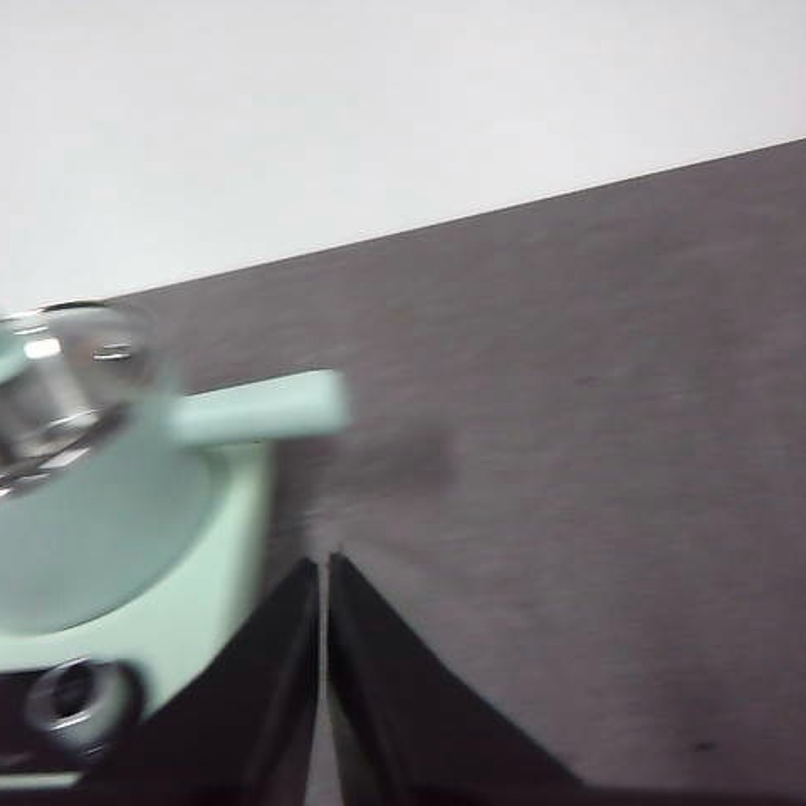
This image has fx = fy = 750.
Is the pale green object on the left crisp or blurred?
Blurred
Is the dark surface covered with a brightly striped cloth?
No, it isn't
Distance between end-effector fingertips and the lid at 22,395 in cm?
27.8
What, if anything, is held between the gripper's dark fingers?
The gripper isn't holding anything.
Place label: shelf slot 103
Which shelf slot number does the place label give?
Slot 103
